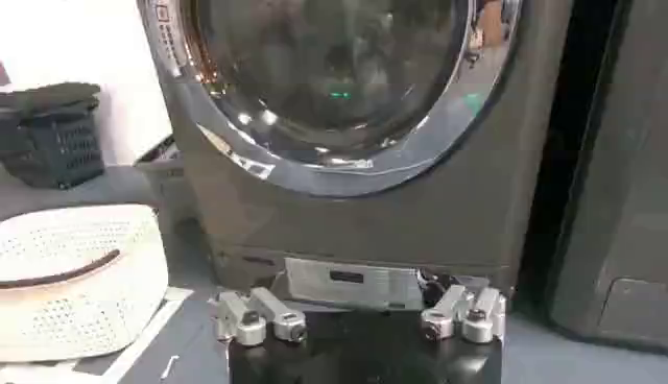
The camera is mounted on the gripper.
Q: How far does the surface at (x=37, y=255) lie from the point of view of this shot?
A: 0.761 meters
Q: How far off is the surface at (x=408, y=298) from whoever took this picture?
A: 0.695 meters
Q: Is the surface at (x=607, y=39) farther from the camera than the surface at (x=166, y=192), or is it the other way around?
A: The surface at (x=166, y=192)
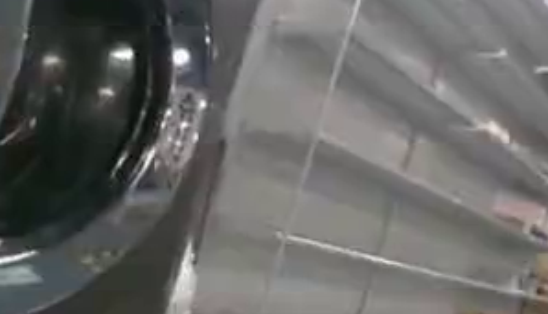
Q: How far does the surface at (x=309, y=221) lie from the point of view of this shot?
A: 2.360 meters
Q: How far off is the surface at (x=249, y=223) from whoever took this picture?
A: 2.132 meters
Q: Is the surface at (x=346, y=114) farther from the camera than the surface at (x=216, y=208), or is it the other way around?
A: The surface at (x=346, y=114)
